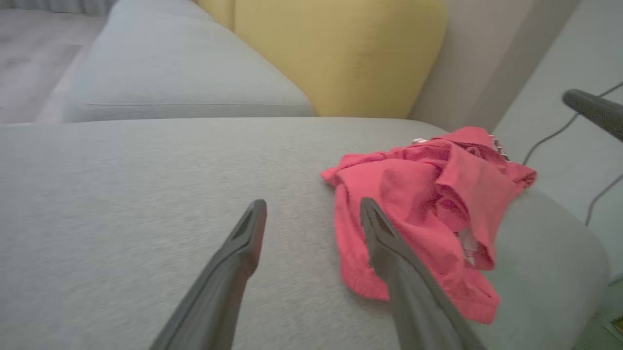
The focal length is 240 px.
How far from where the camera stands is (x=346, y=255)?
19.2cm

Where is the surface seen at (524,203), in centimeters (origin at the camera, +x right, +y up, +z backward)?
(37.1, -3.2, -40.1)

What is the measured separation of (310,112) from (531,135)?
0.67 metres

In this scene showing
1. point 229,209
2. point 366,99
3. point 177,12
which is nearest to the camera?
point 229,209

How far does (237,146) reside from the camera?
32.5 cm

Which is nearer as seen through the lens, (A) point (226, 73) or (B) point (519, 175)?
(B) point (519, 175)

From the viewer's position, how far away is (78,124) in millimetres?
307

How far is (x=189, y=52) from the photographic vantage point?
0.67 m

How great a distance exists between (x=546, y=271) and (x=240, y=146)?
1.408ft

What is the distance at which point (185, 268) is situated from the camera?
0.597 feet

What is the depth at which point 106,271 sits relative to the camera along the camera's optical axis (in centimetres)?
16.7

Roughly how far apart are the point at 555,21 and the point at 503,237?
0.68 metres

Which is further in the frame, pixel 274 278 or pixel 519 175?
pixel 519 175

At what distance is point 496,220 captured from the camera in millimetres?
227

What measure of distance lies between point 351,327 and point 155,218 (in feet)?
0.62

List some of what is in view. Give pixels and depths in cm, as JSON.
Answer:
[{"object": "garment", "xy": [428, 194], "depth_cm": 19.8}]

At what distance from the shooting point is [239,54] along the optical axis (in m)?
0.80

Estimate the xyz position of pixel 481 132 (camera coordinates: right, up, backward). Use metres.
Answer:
(0.310, 0.097, -0.428)
